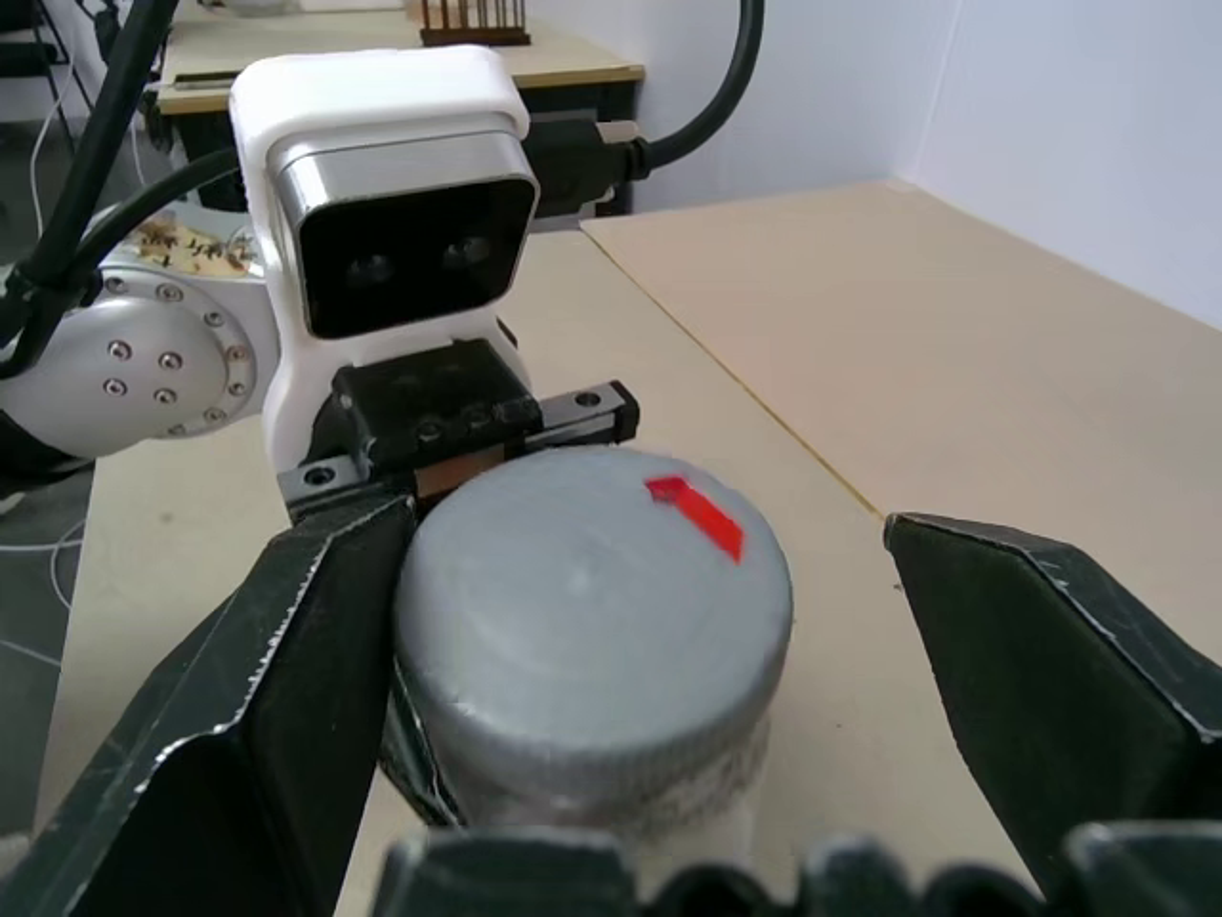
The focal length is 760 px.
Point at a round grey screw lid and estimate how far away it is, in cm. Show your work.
Location: (587, 644)
Edge pixels: (396, 624), (791, 624)
Size in the image = 791 − 396 = 395 px
True size ≈ 4.5 cm
Distance = focal length × true size / size in the image = 760 × 4.5 / 395 = 8.7 cm
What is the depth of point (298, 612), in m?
0.07
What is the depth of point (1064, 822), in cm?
6.9
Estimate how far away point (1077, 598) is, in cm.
6.8
